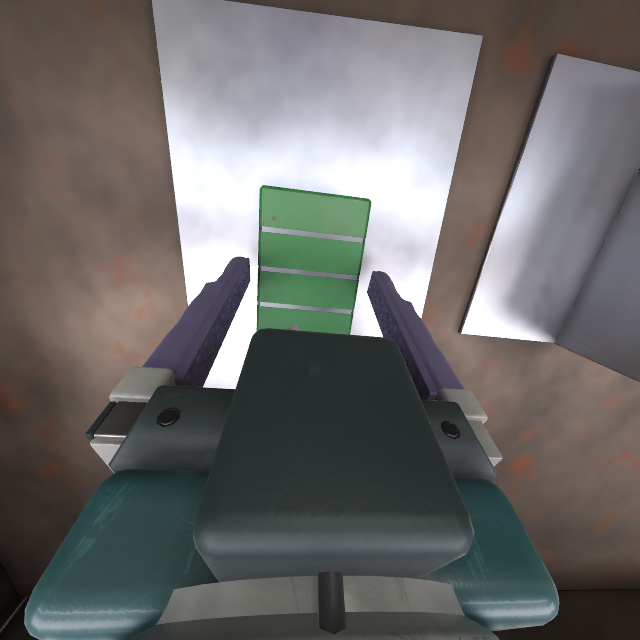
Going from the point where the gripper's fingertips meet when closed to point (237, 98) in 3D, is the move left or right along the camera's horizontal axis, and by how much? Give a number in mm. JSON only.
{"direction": "left", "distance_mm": 47}

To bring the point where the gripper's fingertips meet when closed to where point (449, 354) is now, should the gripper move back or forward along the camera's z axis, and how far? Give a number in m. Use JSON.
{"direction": "forward", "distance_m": 0.070}

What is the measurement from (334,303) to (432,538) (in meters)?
0.15

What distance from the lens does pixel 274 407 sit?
0.04 metres

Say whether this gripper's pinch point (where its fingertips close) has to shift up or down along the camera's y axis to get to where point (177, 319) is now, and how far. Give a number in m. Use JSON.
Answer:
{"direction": "down", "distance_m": 0.030}

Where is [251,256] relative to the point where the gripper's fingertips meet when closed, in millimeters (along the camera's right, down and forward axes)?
(-47, -19, 24)

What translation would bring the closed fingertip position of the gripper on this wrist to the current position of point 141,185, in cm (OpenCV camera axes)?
(-12.2, -6.6, 0.9)

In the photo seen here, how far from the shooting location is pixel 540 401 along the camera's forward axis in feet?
0.86

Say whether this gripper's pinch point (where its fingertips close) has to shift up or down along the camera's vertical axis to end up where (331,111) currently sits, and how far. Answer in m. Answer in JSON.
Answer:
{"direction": "up", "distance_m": 0.108}

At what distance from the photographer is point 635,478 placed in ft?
1.03

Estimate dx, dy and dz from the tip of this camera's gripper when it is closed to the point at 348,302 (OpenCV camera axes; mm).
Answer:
(26, 18, 9)

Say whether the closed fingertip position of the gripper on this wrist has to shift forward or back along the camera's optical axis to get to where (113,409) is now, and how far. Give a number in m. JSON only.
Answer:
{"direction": "back", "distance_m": 0.102}

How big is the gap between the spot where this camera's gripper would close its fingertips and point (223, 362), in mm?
119

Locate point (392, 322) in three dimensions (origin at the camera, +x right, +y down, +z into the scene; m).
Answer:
(0.036, 0.001, 0.122)

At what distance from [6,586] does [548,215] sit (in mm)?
726

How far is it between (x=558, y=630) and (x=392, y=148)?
668mm

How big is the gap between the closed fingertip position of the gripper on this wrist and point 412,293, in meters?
0.09

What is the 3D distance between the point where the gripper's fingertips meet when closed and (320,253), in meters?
0.02

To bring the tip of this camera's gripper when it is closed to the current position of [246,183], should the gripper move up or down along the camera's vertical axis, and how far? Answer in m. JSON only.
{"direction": "up", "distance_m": 0.067}

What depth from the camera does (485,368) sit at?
0.801 ft
